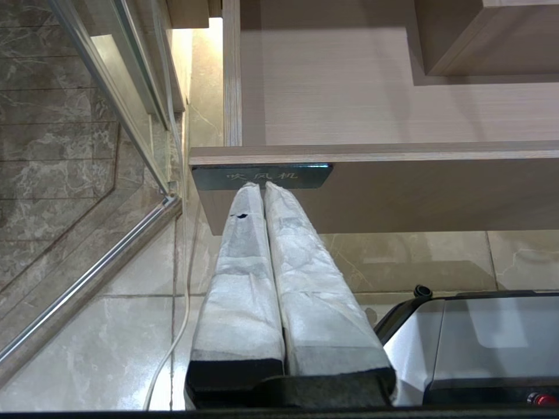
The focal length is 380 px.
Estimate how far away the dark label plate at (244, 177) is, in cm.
28.4
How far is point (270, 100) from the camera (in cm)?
46.6
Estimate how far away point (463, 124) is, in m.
0.459
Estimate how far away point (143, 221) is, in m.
0.635
